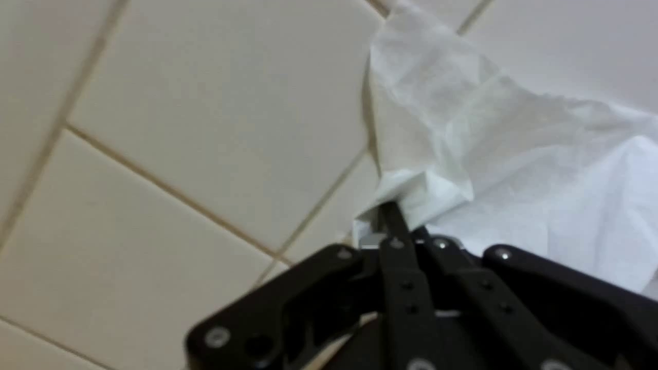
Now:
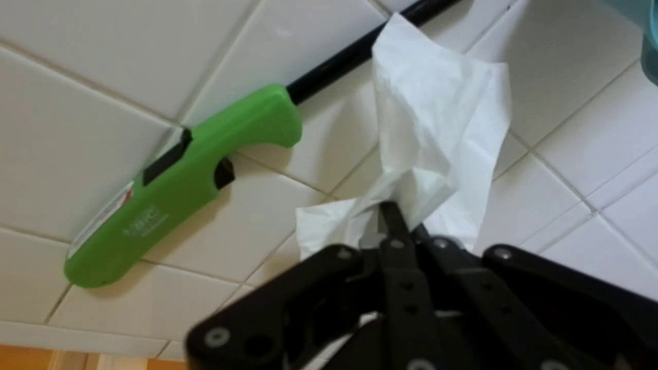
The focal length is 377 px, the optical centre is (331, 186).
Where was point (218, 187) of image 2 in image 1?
out of view
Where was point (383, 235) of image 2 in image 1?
on the gripper
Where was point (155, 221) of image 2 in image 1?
out of view
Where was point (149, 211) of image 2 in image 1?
out of view
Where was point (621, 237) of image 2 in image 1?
out of view
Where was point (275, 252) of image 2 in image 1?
out of view
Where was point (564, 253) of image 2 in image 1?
out of view
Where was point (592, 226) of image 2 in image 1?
out of view
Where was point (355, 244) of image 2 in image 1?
moved
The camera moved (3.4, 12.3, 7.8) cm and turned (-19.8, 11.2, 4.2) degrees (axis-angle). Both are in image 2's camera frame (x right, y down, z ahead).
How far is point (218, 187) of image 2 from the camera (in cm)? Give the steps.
Match in image 1: out of view, so can't triangulate
Depth ≈ 21.4 cm
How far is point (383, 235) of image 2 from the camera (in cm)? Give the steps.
Match in image 1: it moves with the camera, so can't triangulate
Depth ≈ 14.7 cm
